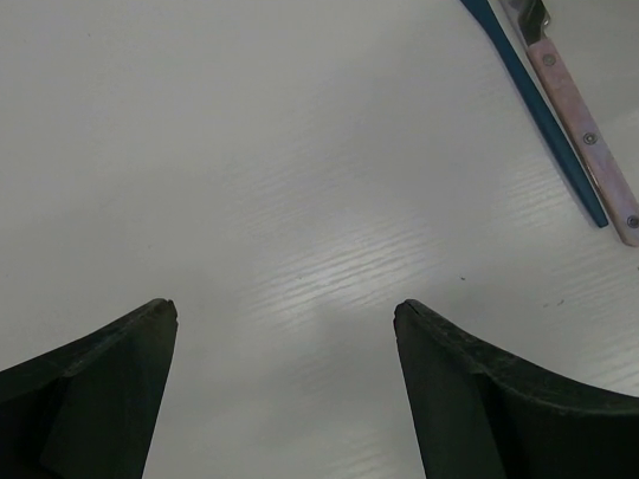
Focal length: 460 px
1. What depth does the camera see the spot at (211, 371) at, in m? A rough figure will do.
The spot at (211, 371) sits about 0.27 m away.
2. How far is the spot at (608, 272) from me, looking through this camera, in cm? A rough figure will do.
23 cm.
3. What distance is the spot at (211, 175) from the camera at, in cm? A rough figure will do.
Roughly 28 cm.
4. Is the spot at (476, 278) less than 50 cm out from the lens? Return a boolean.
True
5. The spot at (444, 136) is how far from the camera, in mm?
The depth is 258 mm.
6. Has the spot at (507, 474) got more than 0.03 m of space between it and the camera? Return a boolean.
True
